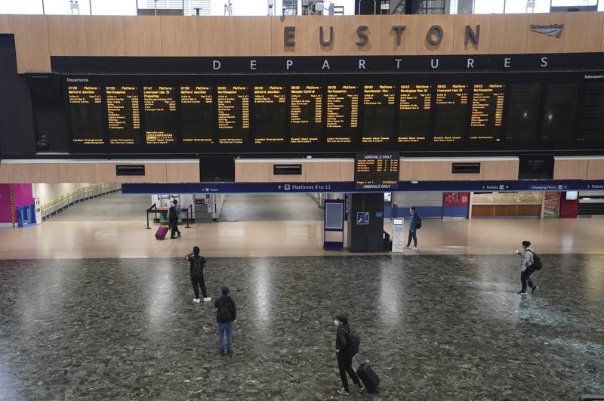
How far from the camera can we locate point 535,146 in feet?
44.4

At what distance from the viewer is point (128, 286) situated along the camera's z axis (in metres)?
12.4

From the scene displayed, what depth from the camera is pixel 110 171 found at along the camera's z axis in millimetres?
13750

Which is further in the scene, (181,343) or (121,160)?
(121,160)

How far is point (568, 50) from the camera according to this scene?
1325 centimetres

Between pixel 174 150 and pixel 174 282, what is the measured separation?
414 centimetres

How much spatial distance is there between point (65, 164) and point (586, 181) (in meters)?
17.3

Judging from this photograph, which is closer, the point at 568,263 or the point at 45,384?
the point at 45,384

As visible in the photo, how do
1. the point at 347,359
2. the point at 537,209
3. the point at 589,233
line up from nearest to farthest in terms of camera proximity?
1. the point at 347,359
2. the point at 589,233
3. the point at 537,209

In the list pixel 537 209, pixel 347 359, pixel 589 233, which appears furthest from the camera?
pixel 537 209

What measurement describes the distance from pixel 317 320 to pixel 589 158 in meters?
10.6

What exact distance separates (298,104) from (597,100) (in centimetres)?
932

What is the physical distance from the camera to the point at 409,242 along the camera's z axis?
16750mm

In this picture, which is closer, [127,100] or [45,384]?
[45,384]

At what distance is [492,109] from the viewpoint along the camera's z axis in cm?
1330

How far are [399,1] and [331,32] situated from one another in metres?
5.33

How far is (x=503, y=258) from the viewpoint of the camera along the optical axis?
1530cm

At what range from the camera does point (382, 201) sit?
16.0m

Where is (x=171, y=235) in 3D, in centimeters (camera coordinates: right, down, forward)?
(-574, 157, 1847)

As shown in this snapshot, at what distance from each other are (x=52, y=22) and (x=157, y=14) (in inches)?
122

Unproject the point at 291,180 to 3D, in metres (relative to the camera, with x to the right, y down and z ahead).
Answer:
(-0.35, -0.67, 14.21)

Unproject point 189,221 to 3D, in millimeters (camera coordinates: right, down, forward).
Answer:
(-5948, 1114, 22062)

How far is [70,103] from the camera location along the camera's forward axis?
12.9 metres
